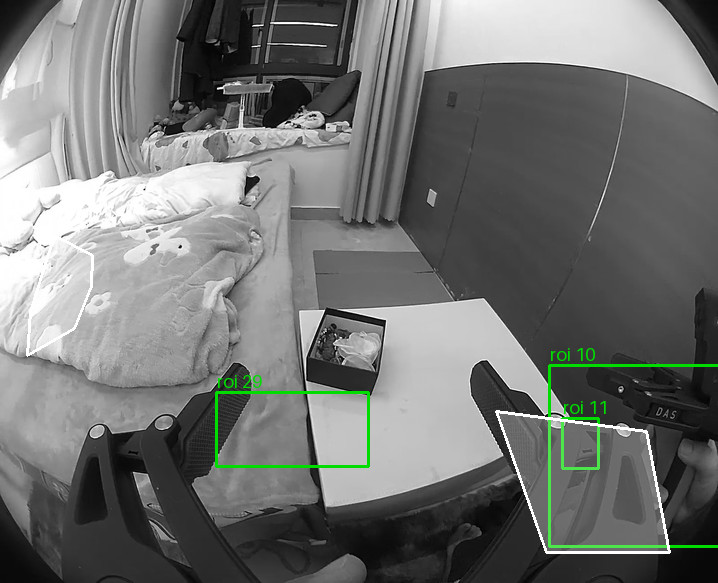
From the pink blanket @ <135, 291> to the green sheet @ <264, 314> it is 27 centimetres.
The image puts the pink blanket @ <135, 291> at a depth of 39 centimetres.
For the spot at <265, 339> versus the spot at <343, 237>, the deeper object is the spot at <343, 237>.
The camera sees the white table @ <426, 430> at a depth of 36 centimetres.
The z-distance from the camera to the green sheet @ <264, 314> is 52 centimetres.
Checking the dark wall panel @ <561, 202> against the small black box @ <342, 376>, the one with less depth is the small black box.
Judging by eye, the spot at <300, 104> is 183 centimetres from the camera.
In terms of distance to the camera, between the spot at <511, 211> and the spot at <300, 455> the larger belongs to the spot at <511, 211>.
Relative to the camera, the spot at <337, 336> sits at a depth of 45 centimetres.
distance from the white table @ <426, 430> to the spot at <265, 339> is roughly 31 centimetres
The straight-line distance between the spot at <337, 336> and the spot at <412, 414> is 18 centimetres.
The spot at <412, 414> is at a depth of 38 centimetres.
